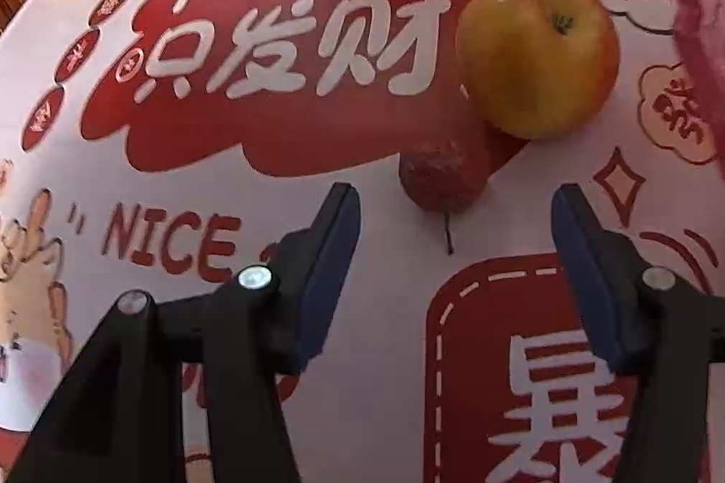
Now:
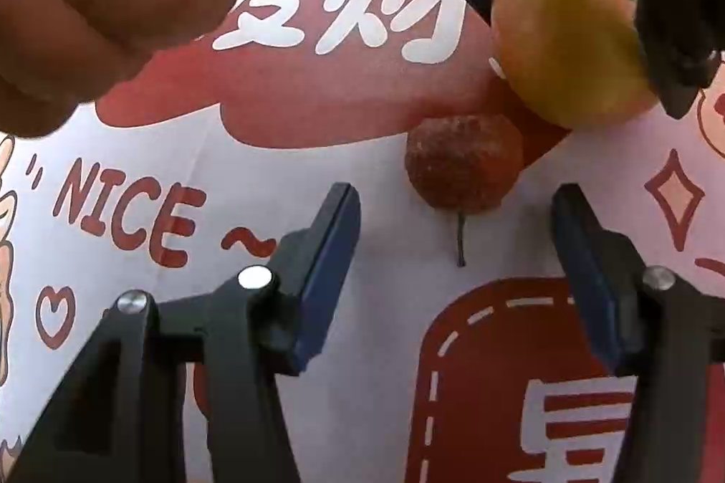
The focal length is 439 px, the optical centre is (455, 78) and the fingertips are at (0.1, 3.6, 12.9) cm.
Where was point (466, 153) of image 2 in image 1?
[447, 167]
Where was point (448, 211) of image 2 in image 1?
[436, 212]
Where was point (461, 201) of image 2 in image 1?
[446, 204]
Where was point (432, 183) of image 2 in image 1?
[421, 191]
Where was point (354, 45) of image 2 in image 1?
[348, 85]
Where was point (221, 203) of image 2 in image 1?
[255, 226]
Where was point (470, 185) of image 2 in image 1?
[452, 192]
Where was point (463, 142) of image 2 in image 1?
[444, 158]
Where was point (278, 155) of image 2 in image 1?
[296, 181]
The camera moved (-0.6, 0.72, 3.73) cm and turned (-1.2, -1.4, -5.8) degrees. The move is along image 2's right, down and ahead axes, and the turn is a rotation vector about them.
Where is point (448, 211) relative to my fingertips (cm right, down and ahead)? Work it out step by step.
Same point in image 1: (436, 212)
Lens distortion: too large to triangulate
Depth ≈ 11.8 cm
Right of the camera = (x − centre x) × depth / focal length = (448 − 455) × 11.8 / 439 = -0.2 cm
Down from the camera = (y − centre y) × depth / focal length = (211 − 78) × 11.8 / 439 = 3.6 cm
Offset = (right, down, depth) − fingertips = (-0.2, 3.6, 11.8) − (0.1, 3.6, 12.9) = (-0.3, 0.0, -1.1) cm
Is that point where the fingertips would close? yes
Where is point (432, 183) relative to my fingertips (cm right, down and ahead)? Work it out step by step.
Same point in image 1: (421, 191)
Lens distortion: too large to triangulate
Depth ≈ 11.4 cm
Right of the camera = (x − centre x) × depth / focal length = (432 − 455) × 11.4 / 439 = -0.6 cm
Down from the camera = (y − centre y) × depth / focal length = (183 − 78) × 11.4 / 439 = 2.7 cm
Offset = (right, down, depth) − fingertips = (-0.6, 2.7, 11.4) − (0.1, 3.6, 12.9) = (-0.7, -0.9, -1.5) cm
Is that point where the fingertips would close? maybe
